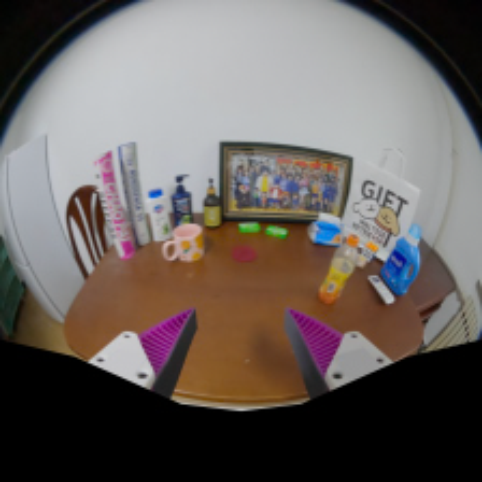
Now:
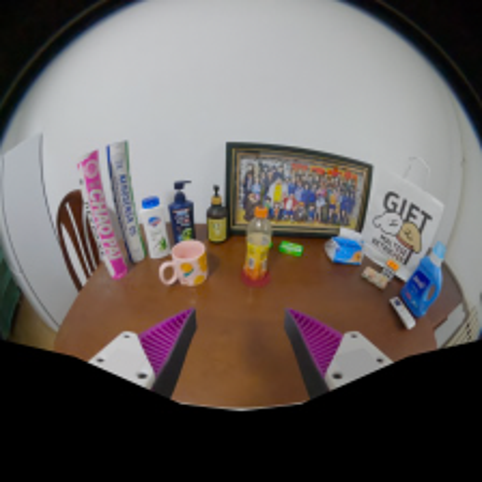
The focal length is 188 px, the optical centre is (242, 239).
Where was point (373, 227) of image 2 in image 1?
[352, 212]
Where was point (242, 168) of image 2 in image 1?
[233, 164]
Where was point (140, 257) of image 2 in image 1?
[146, 240]
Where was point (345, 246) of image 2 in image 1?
[325, 229]
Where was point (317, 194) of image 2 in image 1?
[300, 184]
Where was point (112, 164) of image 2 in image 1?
[124, 162]
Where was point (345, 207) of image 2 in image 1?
[327, 196]
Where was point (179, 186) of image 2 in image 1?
[179, 179]
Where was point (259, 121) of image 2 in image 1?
[248, 122]
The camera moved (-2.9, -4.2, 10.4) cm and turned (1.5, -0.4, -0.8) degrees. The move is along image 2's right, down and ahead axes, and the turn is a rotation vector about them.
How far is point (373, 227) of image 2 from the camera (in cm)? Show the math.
In image 1: (352, 212)
Lens distortion: too large to triangulate
Estimated depth ≈ 60.1 cm
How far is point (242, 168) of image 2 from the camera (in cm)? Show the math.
In image 1: (233, 164)
Lens distortion: small
With the camera's turn undone = (233, 164) rotated by (-1.5, 0.4, 0.8) degrees = (235, 170)
Parallax in x = 235 - 242 = -7 px, too small to triangulate
Estimated depth ≈ 65.5 cm
